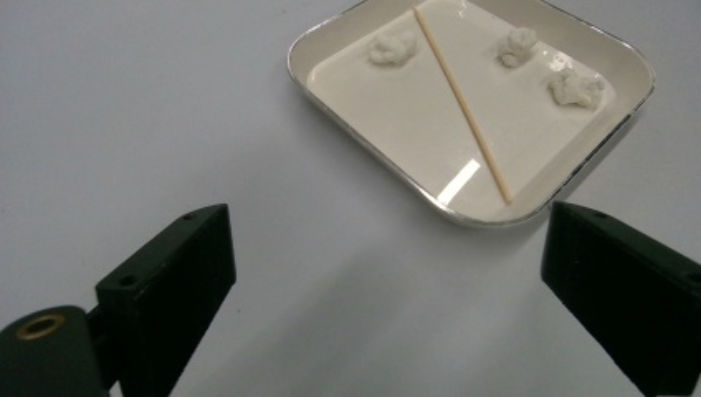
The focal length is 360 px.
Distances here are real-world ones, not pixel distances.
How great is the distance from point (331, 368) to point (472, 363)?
52mm

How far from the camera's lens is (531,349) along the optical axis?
0.440 feet

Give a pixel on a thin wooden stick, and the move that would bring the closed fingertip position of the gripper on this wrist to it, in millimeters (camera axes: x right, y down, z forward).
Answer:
(463, 108), offset (50, -56, 77)

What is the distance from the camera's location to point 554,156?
0.579ft

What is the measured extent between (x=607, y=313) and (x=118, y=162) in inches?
8.03

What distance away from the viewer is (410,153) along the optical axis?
178 mm

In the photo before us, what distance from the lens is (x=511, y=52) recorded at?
20.2 centimetres

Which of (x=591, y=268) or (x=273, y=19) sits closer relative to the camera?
(x=591, y=268)

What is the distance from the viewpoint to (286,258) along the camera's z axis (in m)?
0.153

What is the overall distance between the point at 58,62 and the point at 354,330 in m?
0.236

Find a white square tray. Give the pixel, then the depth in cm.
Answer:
(348, 37), 21.4 cm

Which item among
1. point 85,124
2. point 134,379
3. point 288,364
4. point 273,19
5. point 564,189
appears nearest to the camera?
point 134,379

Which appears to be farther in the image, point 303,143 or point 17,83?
point 17,83

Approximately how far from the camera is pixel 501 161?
0.574ft

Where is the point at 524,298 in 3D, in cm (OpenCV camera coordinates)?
(7.0, 4.0, 14.4)

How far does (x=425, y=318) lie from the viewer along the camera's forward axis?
14.0 centimetres

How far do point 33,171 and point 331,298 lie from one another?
0.162 metres

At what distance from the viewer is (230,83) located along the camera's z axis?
20.6 cm

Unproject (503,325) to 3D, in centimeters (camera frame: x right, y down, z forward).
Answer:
(5.9, 4.9, 13.9)
